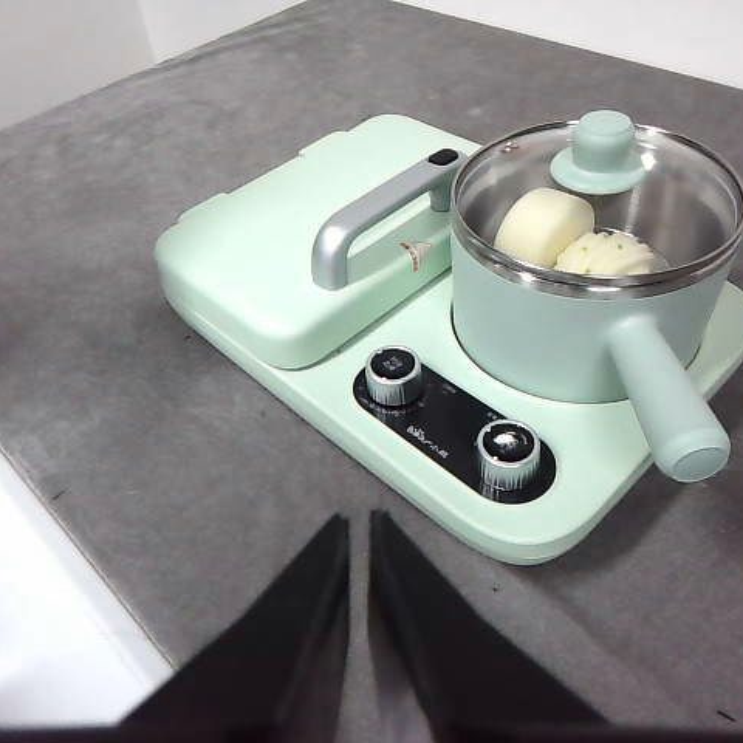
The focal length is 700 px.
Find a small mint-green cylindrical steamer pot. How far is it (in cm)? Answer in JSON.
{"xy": [558, 333], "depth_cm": 36.8}
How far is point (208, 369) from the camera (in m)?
0.526
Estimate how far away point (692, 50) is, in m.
0.763
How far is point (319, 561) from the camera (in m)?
0.102
